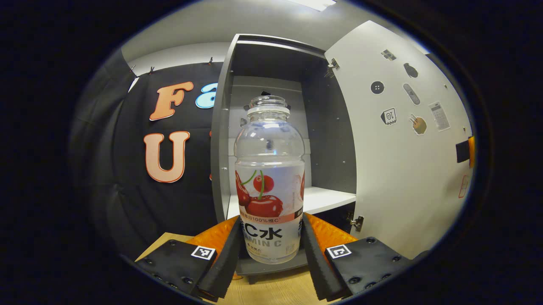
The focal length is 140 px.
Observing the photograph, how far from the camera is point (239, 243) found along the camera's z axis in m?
0.099

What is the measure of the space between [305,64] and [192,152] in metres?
0.729

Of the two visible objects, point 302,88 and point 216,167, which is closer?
point 216,167

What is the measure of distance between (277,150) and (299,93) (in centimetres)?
70.0

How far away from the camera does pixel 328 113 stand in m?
0.481

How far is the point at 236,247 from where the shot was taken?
0.088m

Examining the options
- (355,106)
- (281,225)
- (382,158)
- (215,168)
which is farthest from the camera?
(355,106)

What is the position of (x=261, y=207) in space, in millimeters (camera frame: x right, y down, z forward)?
(-9, 44, 94)

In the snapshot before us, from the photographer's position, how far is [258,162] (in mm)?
97

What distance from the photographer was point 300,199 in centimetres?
10.7

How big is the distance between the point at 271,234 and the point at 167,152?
29.55 inches

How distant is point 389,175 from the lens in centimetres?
23.2

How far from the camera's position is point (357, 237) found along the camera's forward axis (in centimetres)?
27.5

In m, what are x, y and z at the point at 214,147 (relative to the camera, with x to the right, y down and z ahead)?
(-0.103, -0.014, 0.224)

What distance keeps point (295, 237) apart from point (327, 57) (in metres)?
0.644

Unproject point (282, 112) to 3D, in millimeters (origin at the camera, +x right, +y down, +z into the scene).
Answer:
(7, -41, 110)

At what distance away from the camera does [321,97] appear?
1.680 feet

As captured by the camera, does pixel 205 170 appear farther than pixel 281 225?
Yes

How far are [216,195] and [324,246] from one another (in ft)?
0.652

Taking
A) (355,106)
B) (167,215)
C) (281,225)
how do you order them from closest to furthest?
(281,225) < (355,106) < (167,215)

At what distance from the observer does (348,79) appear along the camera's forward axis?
32.7cm

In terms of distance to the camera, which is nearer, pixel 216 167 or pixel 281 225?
pixel 281 225

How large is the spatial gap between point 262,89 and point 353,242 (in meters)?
0.721
